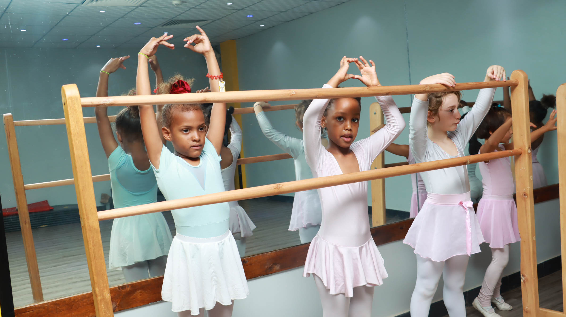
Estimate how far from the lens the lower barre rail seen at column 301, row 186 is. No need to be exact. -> 2.0 m
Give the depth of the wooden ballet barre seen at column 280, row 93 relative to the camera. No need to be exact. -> 1.9 m
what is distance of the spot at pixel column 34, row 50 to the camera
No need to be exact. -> 2.3 m
